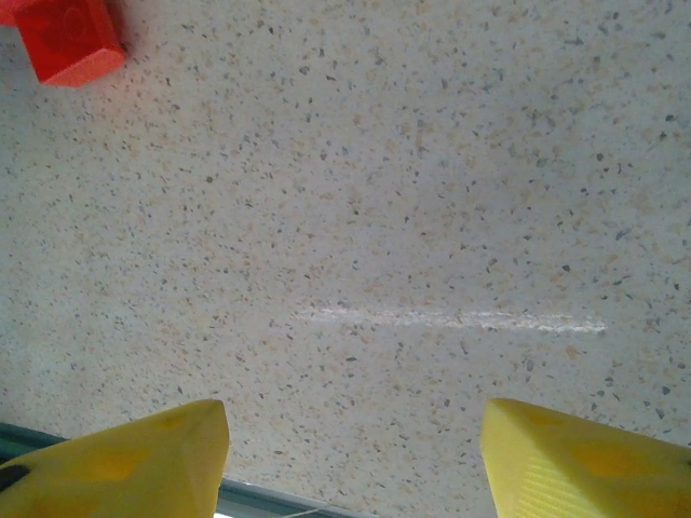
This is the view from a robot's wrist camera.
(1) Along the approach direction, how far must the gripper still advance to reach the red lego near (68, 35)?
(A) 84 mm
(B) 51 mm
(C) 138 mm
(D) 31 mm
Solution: C
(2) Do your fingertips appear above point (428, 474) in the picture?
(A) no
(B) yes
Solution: B
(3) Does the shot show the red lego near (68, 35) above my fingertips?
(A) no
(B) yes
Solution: B
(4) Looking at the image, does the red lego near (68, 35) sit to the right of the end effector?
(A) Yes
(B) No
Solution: B
